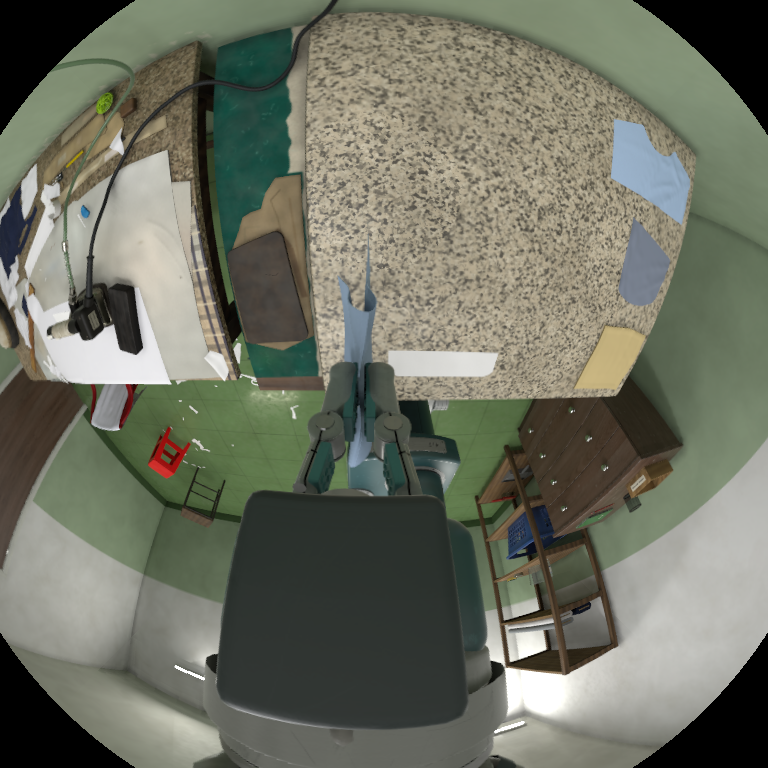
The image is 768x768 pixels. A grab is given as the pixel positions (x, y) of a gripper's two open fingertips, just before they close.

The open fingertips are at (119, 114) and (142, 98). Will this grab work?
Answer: Yes

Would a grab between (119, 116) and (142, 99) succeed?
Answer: Yes

